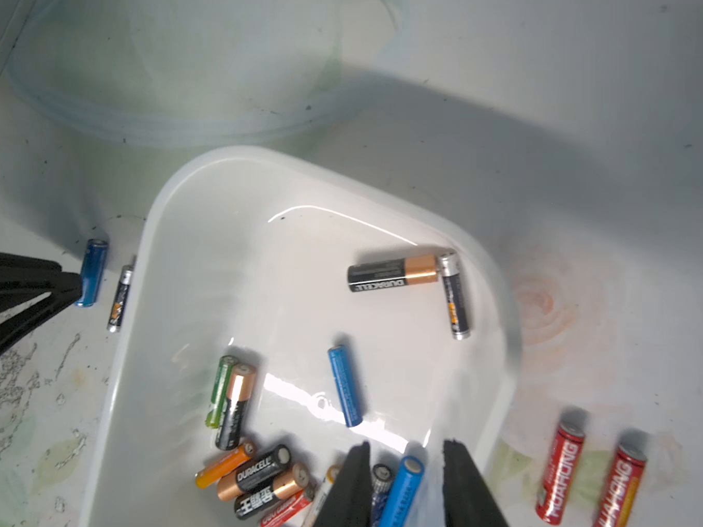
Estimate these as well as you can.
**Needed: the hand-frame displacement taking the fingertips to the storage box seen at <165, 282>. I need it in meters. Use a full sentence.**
Seen from the gripper's frame, the fingertips reach the storage box seen at <165, 282> by moving 0.110 meters to the left, 0.004 meters up and 0.078 meters forward.

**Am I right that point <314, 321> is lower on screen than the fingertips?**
No.

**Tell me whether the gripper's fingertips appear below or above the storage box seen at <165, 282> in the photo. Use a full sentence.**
The gripper's fingertips appear below the storage box seen at <165, 282> in the photo.

